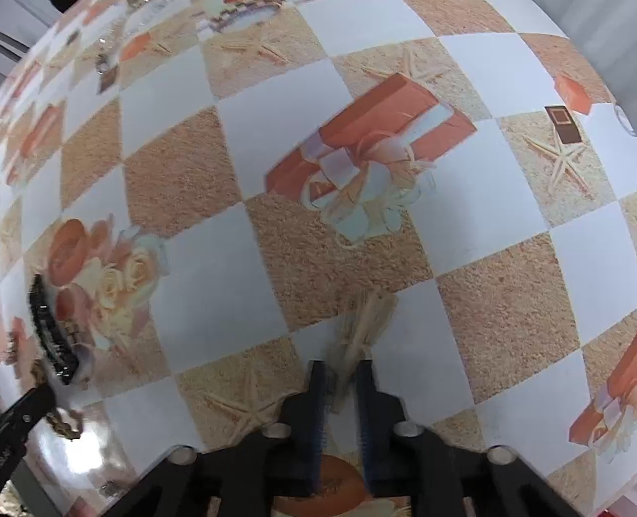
The surface at (298, 366) is at a depth of 13.1 cm.
From the lens, the surface at (469, 440) is about 11.6 cm away.
Relative to the camera, the surface at (433, 243) sits at a depth of 12.9 cm.
The surface at (472, 360) is at a depth of 12.1 cm.
The surface at (250, 294) sits 13.7 cm from the camera.
From the look of it, the surface at (584, 204) is 12.0 cm from the camera.
The picture puts the surface at (473, 102) at a depth of 13.5 cm.
